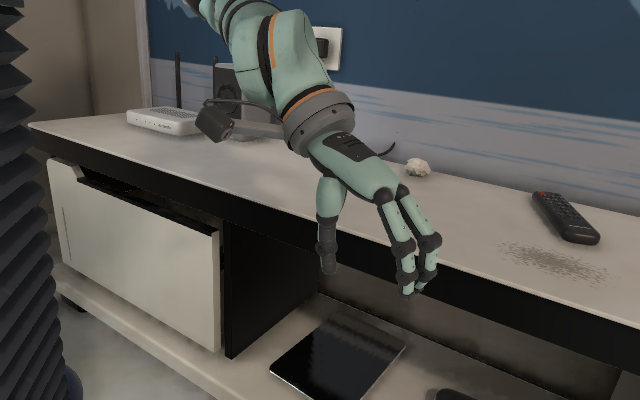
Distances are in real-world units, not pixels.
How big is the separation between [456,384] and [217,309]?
0.470 metres

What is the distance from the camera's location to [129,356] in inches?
35.45

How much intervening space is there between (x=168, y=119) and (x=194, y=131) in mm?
59

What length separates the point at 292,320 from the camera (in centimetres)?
91.9

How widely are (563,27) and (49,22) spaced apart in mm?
1363

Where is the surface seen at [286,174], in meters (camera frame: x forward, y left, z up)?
(0.712, 0.058, 0.044)

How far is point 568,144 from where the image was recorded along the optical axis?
684 millimetres

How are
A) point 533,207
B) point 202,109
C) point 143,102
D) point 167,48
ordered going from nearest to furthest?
point 202,109 < point 533,207 < point 167,48 < point 143,102

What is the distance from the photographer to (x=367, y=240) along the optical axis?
51.2 centimetres

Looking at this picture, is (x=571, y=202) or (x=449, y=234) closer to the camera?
(x=449, y=234)

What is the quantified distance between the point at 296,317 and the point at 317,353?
130mm

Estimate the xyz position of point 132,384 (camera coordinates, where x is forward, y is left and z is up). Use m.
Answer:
(0.830, 0.378, -0.372)

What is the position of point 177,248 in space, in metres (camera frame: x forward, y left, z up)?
(0.753, 0.261, -0.089)

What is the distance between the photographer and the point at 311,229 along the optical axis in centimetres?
55.7

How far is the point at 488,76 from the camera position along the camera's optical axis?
0.722 metres

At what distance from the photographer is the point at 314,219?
1.789 feet

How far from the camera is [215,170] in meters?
0.704

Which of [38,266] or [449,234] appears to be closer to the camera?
[38,266]

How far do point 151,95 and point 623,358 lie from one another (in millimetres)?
1235

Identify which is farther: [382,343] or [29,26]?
[29,26]

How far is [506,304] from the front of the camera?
43.9cm

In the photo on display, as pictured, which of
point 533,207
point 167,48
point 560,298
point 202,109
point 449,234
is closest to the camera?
point 202,109

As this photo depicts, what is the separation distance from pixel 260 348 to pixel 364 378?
0.215m
